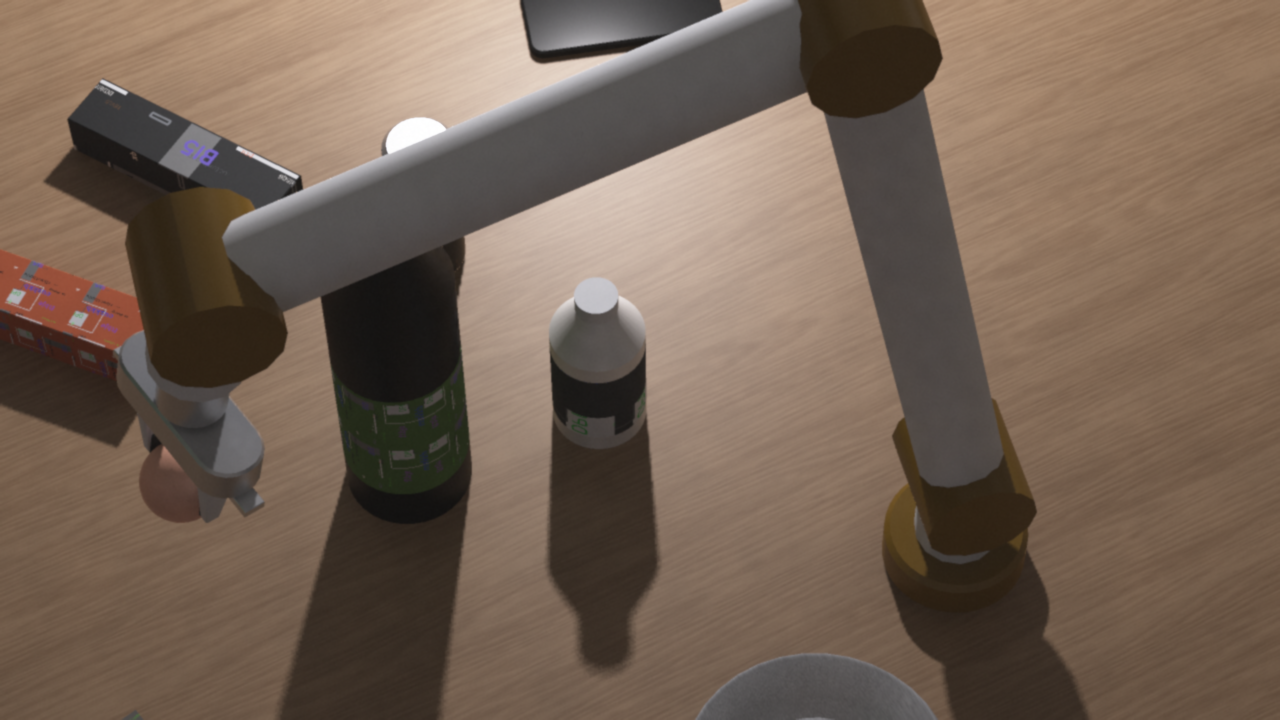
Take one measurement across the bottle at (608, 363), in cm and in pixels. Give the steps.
True span ~ 6.5 cm
Endpoints: (550, 363), (645, 363)
Apparent span = 645 - 550 = 95 px
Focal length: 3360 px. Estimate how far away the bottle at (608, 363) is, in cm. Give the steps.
Distance from the camera = focal length * true span / apparent span = 3360 * 6.5 / 95 = 229.9 cm
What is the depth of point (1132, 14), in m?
2.589
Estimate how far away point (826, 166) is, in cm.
251.0
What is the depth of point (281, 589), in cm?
231.1
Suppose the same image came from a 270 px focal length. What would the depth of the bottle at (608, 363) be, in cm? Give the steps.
Distance from the camera = focal length * true span / apparent span = 270 * 6.5 / 95 = 18.5 cm
